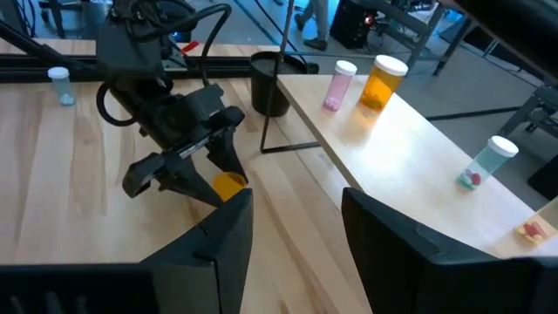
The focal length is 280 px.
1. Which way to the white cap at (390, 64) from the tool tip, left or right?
right
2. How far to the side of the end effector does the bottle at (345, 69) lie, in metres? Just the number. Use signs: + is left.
-0.072
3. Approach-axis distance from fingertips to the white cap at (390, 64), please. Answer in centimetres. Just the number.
29.3
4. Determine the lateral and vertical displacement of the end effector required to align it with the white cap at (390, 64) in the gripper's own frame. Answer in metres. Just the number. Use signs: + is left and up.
-0.137, 0.036
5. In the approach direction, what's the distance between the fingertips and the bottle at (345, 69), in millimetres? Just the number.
264
